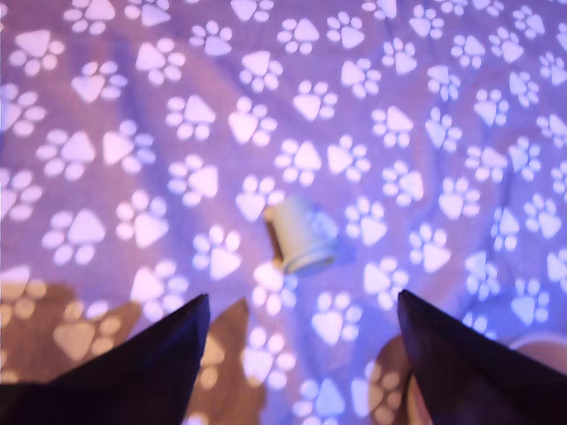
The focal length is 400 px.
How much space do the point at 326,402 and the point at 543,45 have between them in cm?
35.1

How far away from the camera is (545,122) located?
331 millimetres

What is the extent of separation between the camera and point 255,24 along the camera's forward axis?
11.81 inches

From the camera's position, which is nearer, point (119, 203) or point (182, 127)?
point (119, 203)

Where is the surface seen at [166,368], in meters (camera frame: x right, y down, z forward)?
(-0.028, 0.036, 0.095)

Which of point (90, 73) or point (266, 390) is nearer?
point (266, 390)

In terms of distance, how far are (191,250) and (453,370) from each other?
183 mm

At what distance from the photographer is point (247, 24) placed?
298 mm

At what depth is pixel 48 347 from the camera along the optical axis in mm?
216

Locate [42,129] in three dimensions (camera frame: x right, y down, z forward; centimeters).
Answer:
(-15.1, -5.3, 24.8)

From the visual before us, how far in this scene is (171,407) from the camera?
0.322 ft

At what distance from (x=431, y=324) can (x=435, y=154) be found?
22.6cm

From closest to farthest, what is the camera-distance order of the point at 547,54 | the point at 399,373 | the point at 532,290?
the point at 399,373, the point at 532,290, the point at 547,54

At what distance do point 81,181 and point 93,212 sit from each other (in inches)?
0.81

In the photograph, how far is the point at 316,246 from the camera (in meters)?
0.233

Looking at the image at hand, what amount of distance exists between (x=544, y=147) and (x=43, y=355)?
1.238 ft

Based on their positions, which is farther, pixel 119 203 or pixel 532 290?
pixel 532 290

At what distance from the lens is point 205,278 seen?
0.796ft

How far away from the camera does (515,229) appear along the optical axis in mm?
298

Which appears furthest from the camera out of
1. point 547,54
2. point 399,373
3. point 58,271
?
point 547,54

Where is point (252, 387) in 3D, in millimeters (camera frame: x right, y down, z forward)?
(-20, 99, 232)

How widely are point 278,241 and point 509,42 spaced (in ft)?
0.907

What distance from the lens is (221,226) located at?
254mm
